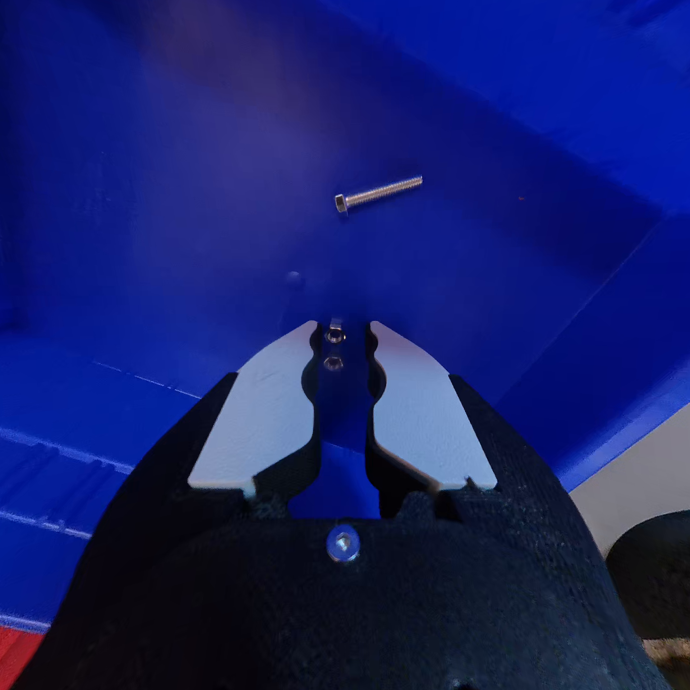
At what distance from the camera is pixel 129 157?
116 millimetres

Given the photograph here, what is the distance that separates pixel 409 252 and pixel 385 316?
0.105 feet

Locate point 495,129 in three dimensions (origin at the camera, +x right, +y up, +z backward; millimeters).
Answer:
(56, 80, -107)

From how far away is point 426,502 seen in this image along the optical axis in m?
0.06

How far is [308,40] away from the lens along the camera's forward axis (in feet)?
0.32

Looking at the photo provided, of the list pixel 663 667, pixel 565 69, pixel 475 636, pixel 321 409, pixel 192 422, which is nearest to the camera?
pixel 475 636

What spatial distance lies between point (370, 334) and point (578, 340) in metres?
0.10

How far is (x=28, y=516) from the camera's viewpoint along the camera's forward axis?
0.11 metres

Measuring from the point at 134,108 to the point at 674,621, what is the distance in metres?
0.50

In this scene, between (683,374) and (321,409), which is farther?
(321,409)

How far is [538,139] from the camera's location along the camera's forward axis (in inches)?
4.24

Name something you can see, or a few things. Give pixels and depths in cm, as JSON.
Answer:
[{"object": "blue bin", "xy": [187, 187], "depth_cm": 12.0}, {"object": "small silver nut", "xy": [335, 334], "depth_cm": 14.7}, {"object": "loose silver bolt", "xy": [377, 196], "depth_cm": 11.4}]

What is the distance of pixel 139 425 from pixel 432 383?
0.15 meters

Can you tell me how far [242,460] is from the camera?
68mm

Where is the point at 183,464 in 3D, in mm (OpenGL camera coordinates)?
(-37, -27, -67)

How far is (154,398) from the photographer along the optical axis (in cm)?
16.4

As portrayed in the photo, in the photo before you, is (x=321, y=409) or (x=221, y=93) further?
(x=321, y=409)

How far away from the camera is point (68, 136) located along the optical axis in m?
0.11
